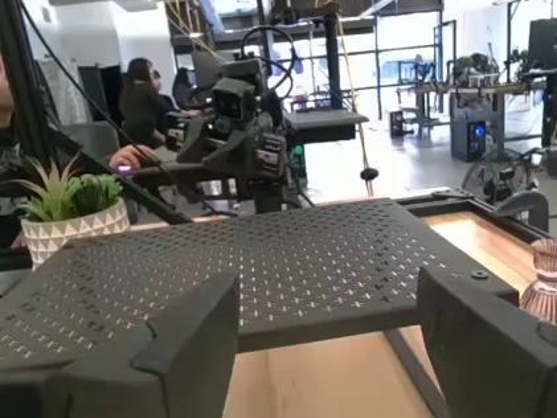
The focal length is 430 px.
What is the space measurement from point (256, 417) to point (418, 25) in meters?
5.515

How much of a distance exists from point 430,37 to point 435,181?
2.022 metres

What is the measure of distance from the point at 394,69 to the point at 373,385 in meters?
5.318

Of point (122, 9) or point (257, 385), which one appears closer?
point (257, 385)

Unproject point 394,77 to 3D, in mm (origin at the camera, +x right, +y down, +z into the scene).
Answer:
(1429, -1610, 5192)

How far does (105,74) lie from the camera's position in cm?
527.2

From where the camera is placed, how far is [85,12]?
513.2 centimetres

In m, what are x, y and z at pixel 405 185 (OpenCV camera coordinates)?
(1.264, -0.230, 4.210)

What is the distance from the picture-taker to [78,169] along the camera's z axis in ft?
2.461

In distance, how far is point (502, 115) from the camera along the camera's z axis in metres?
4.704

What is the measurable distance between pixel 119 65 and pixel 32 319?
5.618 m

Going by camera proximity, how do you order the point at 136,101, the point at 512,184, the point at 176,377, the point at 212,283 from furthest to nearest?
the point at 136,101 > the point at 512,184 > the point at 212,283 > the point at 176,377

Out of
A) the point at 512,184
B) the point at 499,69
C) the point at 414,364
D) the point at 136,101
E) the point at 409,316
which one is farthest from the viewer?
the point at 499,69

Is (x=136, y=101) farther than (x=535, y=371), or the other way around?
(x=136, y=101)

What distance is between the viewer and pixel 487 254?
588 millimetres

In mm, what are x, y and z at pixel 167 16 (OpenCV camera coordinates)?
(-1311, -2283, 5118)

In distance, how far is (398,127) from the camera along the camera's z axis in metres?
5.301

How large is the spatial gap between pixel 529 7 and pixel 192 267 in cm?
574.4

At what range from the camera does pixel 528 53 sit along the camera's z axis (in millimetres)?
4352

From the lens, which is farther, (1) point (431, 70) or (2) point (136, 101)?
(1) point (431, 70)

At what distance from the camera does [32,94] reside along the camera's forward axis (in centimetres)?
68.4

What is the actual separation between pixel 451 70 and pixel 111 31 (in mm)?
4098

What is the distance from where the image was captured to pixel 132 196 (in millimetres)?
736
